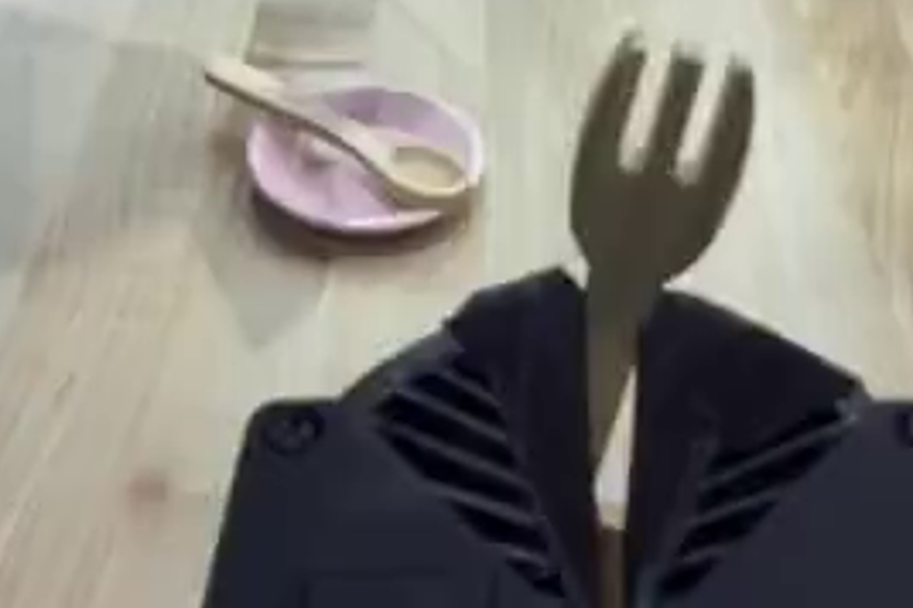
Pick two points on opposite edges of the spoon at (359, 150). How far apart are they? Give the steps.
True span ≈ 10.1 cm
Edge pixels: (216, 88), (470, 198)
Span in the image = √((470 - 216)² + (198 - 88)²) = 277 px
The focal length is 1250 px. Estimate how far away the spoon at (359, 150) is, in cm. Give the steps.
Depth = focal length × true span / span in the image = 1250 × 10.1 / 277 = 45.6 cm
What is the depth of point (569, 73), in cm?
51.4
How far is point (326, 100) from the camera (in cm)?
46.2
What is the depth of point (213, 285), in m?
0.390
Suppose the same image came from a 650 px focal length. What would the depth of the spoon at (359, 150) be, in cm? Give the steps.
Depth = focal length × true span / span in the image = 650 × 10.1 / 277 = 23.7 cm
